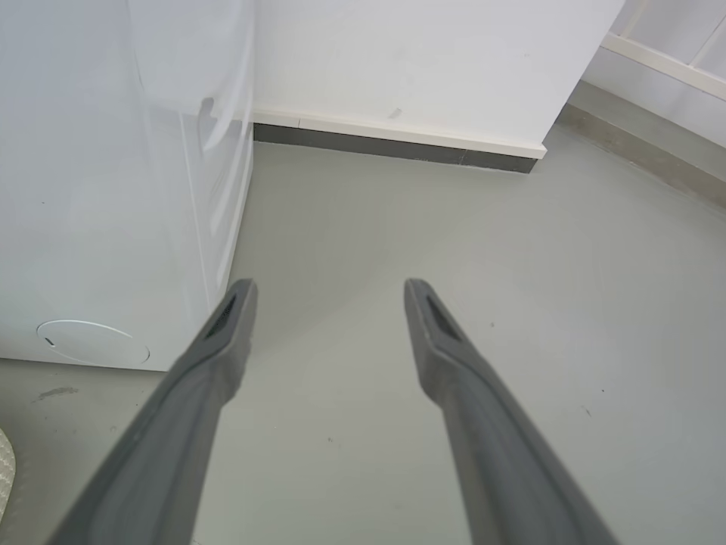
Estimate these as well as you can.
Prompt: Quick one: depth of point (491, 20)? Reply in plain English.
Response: In camera coordinates, point (491, 20) has a depth of 0.692 meters.

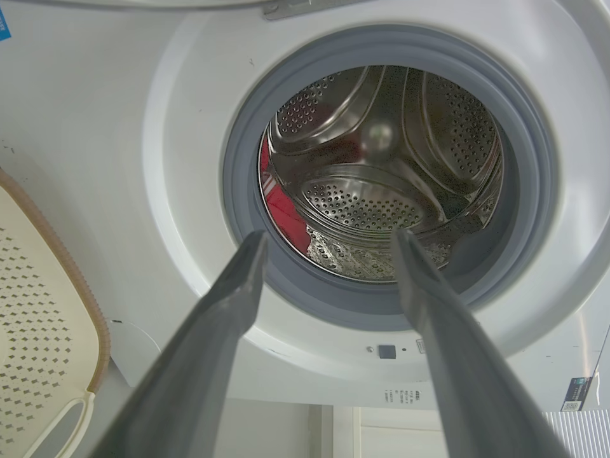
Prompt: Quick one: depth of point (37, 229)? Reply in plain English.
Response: In camera coordinates, point (37, 229) has a depth of 0.340 meters.

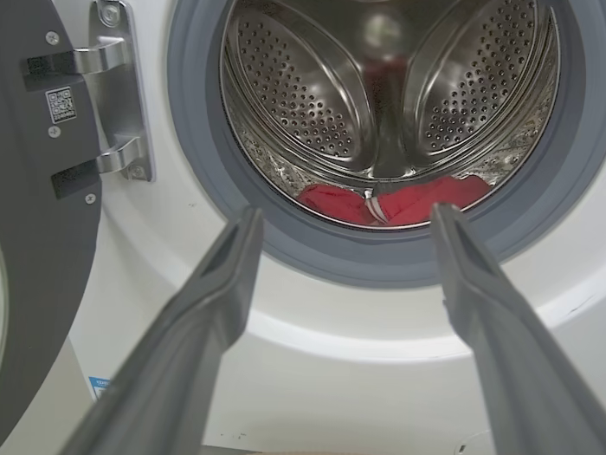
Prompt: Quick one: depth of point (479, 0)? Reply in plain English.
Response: In camera coordinates, point (479, 0) has a depth of 0.575 meters.

